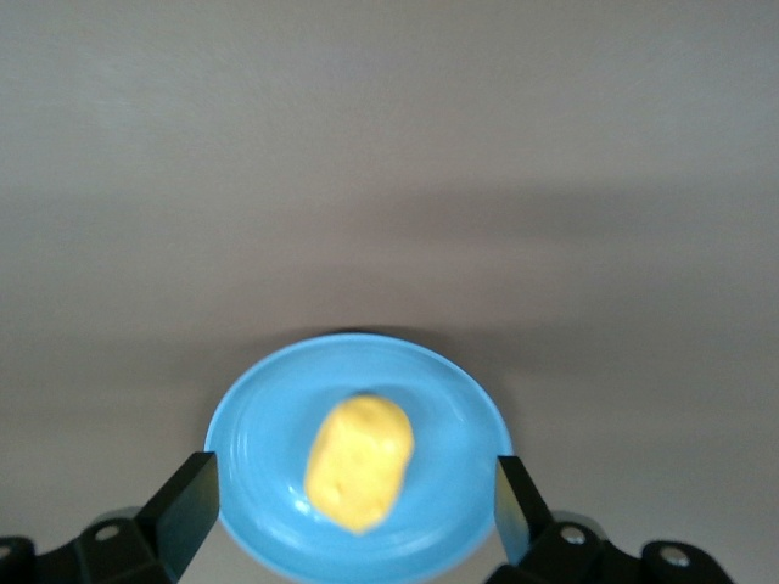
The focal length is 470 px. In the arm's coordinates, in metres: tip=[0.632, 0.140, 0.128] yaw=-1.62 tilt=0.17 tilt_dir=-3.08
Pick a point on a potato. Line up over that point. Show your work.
Potato: at (359, 462)
Where the gripper would land: (368, 340)
Gap right in the image ≈ -0.006 m
Gap up in the image ≈ -0.062 m
Image right, in the arm's axes = (cos(yaw), sin(yaw)) = (cos(-1.62), sin(-1.62)) = (-0.049, -0.999)
Image up, in the arm's axes = (-sin(yaw), cos(yaw)) = (0.999, -0.049)
Move = gap right × image right + gap up × image up = -0.006 × (-0.049, -0.999) + (-0.062) × (0.999, -0.049) = (-0.062, 0.009) m
Target = tip + move = (0.632, 0.140) + (-0.062, 0.009) = (0.570, 0.149) m
Length of the move = √((-0.062)² + 0.009²) = 0.063 m
Lined up before moving (within 0.02 m)? 0.063 ≥ 0.02, so no
